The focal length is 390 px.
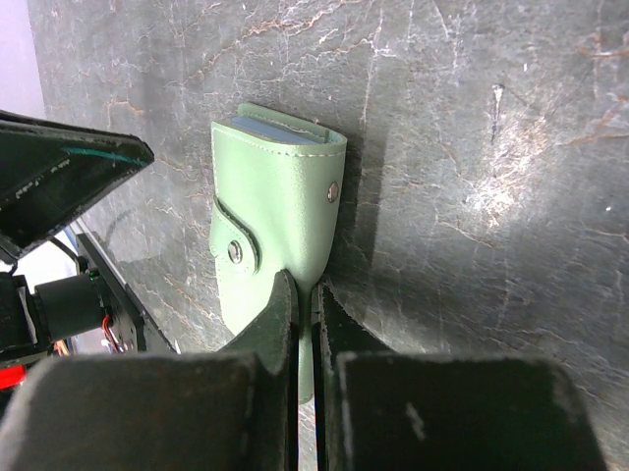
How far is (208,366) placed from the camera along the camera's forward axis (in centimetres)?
3.4

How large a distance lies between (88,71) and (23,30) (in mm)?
296

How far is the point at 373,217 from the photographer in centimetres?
13.1

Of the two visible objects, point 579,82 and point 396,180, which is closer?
point 579,82

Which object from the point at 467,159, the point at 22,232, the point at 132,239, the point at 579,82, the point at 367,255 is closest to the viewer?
the point at 579,82

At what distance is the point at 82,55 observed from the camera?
1.098 ft

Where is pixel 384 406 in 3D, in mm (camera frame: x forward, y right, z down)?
(31, 6, 14)

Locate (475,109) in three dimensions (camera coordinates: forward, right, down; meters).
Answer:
(0.099, 0.042, -0.033)

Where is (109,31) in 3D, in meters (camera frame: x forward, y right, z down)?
(0.276, -0.147, -0.149)

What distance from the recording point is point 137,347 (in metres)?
0.37

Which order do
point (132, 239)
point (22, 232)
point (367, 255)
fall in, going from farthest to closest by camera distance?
point (132, 239) → point (22, 232) → point (367, 255)

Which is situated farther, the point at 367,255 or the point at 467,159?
the point at 367,255

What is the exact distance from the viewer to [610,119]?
0.260 ft

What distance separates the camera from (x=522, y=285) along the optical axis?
0.10 metres

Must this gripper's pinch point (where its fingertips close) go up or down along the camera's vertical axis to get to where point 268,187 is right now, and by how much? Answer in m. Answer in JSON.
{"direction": "up", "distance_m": 0.035}

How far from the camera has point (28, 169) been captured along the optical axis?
7.13 inches

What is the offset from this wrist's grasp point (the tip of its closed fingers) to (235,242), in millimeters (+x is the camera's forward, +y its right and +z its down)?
(12, -30, -15)

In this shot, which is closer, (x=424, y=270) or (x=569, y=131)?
(x=569, y=131)

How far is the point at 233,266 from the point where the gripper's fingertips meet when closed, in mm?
40

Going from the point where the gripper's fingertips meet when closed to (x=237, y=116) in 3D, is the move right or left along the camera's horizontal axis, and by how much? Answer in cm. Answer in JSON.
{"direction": "left", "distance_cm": 3.2}

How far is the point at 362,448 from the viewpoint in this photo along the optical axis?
0.03m

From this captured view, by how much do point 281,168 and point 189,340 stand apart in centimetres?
20.7

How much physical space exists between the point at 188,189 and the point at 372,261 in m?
0.14

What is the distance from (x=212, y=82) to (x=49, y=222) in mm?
109

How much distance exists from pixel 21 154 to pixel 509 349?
215mm

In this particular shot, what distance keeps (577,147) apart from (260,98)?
0.12 m

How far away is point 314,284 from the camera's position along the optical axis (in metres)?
0.13
